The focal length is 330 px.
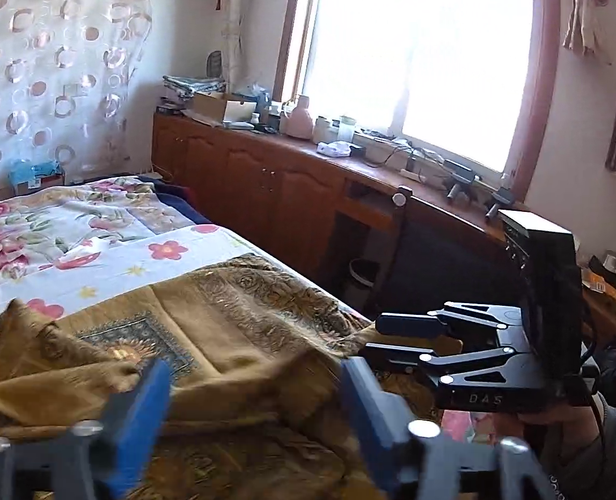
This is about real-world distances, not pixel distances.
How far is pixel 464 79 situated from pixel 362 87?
0.53m

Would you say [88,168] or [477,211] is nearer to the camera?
[477,211]

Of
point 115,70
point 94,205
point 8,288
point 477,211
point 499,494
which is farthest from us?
point 115,70

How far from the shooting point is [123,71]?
1519 mm

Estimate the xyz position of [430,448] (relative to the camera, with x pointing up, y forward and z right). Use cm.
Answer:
(-4.5, 6.4, 3.1)

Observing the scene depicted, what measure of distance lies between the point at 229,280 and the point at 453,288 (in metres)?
0.55

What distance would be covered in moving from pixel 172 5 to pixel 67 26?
2.241 feet

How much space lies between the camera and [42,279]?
28.8 centimetres

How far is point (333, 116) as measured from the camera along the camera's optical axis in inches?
62.45

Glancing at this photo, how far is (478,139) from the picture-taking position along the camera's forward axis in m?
1.33

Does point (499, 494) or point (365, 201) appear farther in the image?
point (365, 201)

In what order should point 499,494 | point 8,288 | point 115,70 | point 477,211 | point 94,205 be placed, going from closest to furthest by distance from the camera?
point 499,494 < point 8,288 < point 94,205 < point 477,211 < point 115,70

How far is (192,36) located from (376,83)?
1248mm

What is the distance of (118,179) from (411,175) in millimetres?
1269

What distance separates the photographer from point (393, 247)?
2.569ft

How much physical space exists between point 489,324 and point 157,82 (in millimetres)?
2163

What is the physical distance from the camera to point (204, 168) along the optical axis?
5.640 ft

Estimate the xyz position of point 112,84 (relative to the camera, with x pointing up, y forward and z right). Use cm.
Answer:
(100.0, 150.4, -106.9)

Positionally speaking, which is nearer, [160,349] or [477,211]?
[160,349]

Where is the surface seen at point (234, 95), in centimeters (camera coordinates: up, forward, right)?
(87.7, 169.4, -38.2)

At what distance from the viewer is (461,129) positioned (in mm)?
1361

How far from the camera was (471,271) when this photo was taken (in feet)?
2.19

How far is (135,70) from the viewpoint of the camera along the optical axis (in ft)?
5.19
